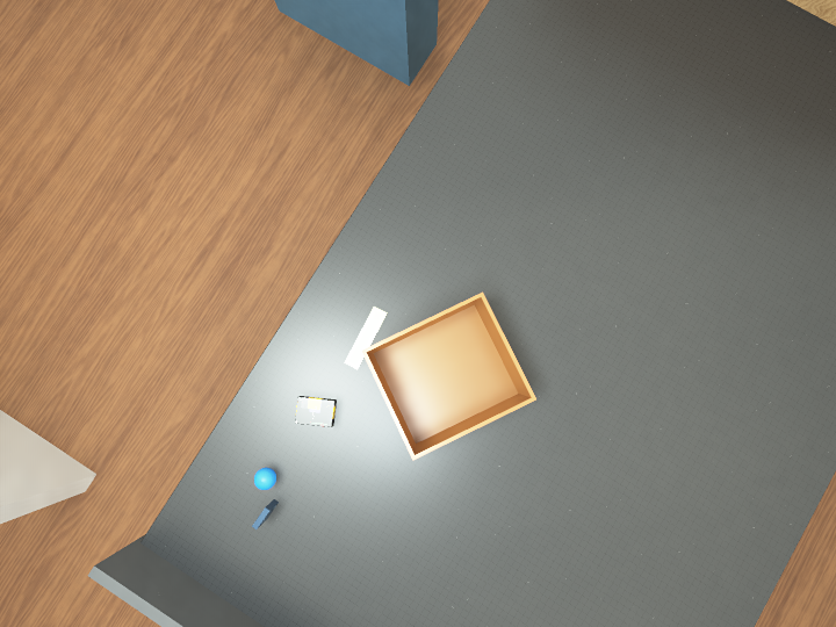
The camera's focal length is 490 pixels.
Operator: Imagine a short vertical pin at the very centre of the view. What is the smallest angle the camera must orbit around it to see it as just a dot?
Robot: 6°
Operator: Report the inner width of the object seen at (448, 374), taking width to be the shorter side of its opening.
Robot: 20.3 centimeters
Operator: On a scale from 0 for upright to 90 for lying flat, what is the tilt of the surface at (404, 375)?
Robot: 90°
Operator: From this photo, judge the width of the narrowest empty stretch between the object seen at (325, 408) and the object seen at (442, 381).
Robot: 10.2 centimeters
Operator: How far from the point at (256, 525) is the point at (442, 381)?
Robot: 45.1 centimeters
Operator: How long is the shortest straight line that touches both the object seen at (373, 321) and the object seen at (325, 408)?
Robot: 7.4 centimeters
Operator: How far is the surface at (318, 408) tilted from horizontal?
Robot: 0°
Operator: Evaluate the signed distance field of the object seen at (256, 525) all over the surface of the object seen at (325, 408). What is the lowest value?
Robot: 15.9 centimeters
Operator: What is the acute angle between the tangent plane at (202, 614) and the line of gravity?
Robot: 0°
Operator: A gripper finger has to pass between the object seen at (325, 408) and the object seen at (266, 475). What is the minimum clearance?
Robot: 10.1 centimeters
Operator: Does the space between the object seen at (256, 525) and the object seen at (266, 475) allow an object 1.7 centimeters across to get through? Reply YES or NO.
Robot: YES
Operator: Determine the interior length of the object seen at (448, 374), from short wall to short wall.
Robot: 23.3 centimeters
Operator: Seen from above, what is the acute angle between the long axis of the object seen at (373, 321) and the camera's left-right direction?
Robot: 63°
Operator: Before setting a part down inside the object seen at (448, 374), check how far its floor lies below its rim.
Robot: 12.3 centimeters
